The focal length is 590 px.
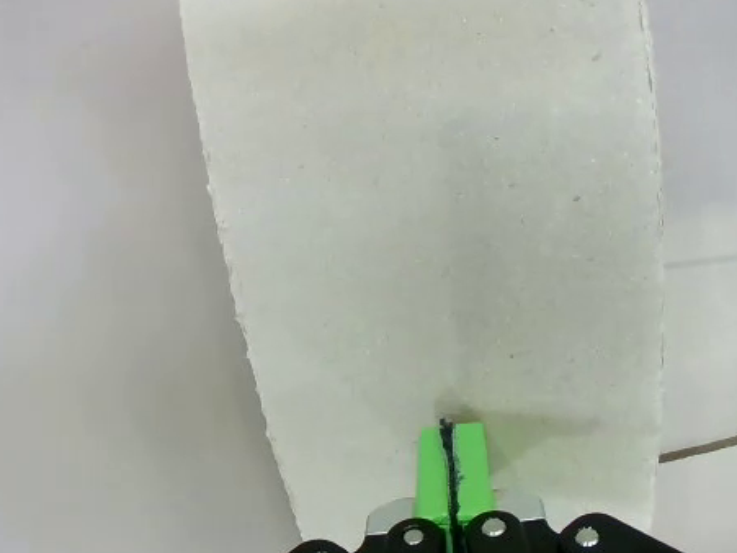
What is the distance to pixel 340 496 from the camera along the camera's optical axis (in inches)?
6.64

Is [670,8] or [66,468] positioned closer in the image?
[670,8]

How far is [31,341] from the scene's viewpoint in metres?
0.266

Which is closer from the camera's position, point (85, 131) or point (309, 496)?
point (309, 496)

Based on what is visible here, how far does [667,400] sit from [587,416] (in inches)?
5.08

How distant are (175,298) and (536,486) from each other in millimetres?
170

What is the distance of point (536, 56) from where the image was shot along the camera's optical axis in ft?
0.413

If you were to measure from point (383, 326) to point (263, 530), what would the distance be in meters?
0.189

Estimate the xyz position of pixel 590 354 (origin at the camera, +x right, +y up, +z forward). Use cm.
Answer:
(5.4, -1.9, 13.8)

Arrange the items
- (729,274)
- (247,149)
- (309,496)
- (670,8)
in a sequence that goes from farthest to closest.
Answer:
(729,274) → (670,8) → (309,496) → (247,149)

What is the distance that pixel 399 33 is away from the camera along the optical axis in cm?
13.3

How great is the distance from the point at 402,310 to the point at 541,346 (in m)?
0.035

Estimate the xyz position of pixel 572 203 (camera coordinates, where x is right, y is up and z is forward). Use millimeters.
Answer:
(48, 17, 134)

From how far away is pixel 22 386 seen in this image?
276mm

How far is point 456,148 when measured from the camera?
13.7 cm

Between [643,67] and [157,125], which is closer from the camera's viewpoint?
[643,67]

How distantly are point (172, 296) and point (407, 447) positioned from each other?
139 mm

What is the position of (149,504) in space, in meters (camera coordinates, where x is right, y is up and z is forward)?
(-0.119, -0.122, 0.288)

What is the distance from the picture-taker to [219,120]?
0.476ft

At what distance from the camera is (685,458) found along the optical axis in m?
0.248

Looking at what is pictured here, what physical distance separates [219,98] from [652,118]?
105mm

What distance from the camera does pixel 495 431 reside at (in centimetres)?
14.9

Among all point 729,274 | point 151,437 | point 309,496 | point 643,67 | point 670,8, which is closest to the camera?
point 643,67
